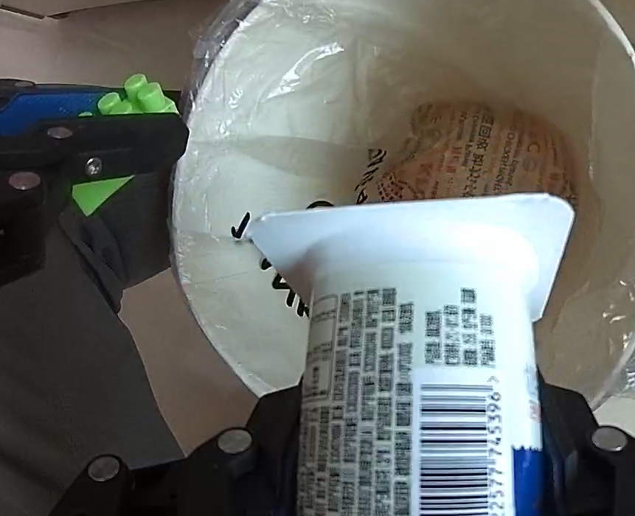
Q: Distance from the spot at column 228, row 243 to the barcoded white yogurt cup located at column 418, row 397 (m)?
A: ~0.220 m.
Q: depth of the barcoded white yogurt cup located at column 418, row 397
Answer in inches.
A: ~2.6 in.
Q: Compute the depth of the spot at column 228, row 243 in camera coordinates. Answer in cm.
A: ~27.2 cm.
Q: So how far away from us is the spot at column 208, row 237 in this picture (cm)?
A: ~25.9 cm.
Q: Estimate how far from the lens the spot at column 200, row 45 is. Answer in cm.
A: ~21.2 cm.
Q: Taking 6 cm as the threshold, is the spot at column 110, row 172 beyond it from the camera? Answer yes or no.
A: Yes.
